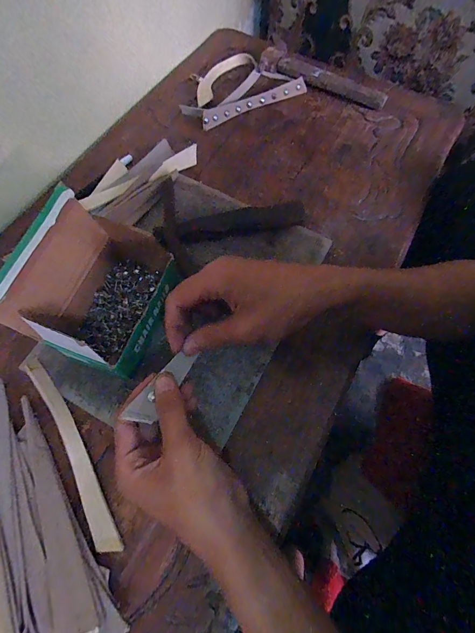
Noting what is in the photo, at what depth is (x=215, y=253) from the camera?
0.365 metres

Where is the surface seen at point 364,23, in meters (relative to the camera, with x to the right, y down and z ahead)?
(0.210, -0.485, 0.519)

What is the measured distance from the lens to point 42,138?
0.387 m

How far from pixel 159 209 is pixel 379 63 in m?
0.490

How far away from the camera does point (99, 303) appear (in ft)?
1.053

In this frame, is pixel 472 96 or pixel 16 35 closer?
pixel 16 35

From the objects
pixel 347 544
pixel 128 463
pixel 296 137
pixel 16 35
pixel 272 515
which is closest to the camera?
pixel 128 463

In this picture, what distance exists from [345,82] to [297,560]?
2.560 ft

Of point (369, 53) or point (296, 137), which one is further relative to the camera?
point (369, 53)

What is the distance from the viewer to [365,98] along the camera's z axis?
1.610 feet

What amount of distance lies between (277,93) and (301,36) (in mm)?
230

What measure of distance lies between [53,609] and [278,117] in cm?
61.8

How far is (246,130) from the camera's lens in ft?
1.542

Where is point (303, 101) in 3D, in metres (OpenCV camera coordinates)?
(0.106, -0.347, 0.506)

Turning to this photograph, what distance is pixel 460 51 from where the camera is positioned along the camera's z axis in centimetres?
46.9

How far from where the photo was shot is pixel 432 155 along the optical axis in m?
0.458

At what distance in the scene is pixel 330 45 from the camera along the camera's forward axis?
56.9 centimetres

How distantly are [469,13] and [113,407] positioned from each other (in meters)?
0.684

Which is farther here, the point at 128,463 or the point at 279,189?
the point at 279,189

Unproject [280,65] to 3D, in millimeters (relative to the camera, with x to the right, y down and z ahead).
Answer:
(70, -410, 512)

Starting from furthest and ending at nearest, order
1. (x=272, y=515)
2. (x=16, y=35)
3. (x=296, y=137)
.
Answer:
(x=296, y=137), (x=16, y=35), (x=272, y=515)

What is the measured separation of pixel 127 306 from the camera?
322 mm

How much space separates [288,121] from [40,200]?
0.376 metres
